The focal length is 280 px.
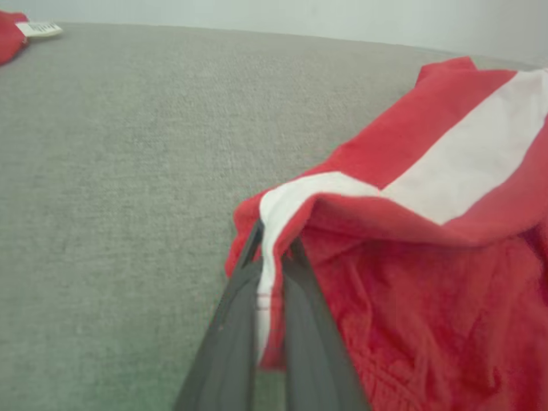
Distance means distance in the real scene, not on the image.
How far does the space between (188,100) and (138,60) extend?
3.10 inches

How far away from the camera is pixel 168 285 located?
11.6cm

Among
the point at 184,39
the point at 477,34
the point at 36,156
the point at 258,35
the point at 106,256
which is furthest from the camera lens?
the point at 477,34

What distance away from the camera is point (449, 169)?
152mm

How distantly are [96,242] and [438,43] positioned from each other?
0.736 metres

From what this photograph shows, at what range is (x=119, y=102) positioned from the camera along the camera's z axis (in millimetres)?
187

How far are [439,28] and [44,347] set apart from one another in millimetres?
775

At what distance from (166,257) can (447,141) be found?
16.4 cm

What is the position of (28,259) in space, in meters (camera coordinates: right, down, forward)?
(-0.105, 0.023, 0.114)

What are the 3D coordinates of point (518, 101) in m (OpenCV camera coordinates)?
(0.157, -0.067, 0.179)

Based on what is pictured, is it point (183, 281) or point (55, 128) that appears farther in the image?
point (55, 128)

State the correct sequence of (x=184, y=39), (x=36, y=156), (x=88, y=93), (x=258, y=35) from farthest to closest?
(x=258, y=35)
(x=184, y=39)
(x=88, y=93)
(x=36, y=156)

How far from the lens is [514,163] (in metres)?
0.155

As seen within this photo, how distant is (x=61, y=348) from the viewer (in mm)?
97

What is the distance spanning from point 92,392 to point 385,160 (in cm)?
16.7

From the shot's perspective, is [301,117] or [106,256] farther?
[301,117]

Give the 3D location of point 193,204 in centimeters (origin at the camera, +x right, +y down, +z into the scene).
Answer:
(-4.1, 0.0, 14.1)

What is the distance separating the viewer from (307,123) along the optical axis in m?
0.201

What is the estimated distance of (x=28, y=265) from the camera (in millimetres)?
112

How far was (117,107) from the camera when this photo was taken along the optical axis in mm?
183

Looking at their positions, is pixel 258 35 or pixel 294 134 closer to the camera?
pixel 294 134

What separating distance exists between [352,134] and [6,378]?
0.219 metres

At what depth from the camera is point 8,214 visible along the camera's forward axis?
12.4 cm
